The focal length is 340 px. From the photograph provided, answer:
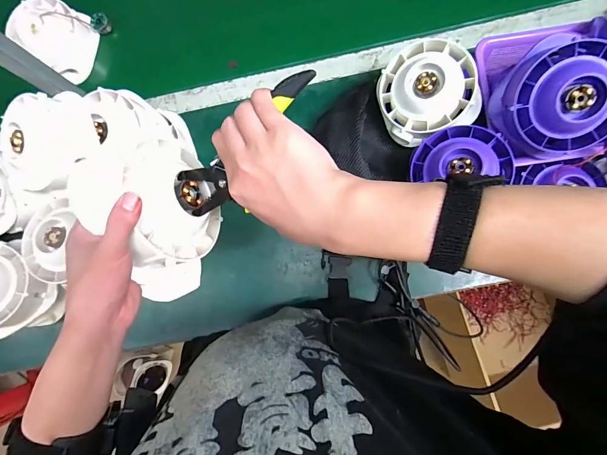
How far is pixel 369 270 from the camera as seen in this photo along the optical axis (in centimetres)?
55.9

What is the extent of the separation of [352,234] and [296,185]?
51 millimetres

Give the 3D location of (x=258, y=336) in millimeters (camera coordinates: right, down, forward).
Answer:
(-46, 110, 341)

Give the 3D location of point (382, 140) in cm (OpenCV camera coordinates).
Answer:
(12.4, -13.8, 53.6)

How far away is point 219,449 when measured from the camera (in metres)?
0.226

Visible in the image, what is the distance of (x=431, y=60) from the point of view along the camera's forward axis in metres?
0.467

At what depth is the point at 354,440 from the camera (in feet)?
0.696

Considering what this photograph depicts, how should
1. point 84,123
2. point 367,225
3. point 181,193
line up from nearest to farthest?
point 367,225 → point 181,193 → point 84,123

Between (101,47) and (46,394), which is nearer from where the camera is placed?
(46,394)

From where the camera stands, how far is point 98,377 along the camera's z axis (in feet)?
0.927

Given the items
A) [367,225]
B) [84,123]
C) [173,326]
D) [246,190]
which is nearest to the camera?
[367,225]

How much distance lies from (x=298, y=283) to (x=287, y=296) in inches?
1.16

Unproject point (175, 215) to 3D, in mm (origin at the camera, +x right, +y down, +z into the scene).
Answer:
(-127, -12, 335)

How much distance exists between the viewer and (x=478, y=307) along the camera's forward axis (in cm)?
121.7

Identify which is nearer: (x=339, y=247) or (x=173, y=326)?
(x=339, y=247)

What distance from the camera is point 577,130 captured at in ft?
1.380

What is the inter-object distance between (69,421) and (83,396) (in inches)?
0.79

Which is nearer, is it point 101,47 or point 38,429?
point 38,429

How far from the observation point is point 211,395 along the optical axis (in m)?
0.273

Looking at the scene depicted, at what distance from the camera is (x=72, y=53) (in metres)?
0.587

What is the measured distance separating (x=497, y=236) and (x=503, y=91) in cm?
35.9

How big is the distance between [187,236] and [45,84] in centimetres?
33.4

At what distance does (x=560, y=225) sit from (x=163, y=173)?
32.8cm
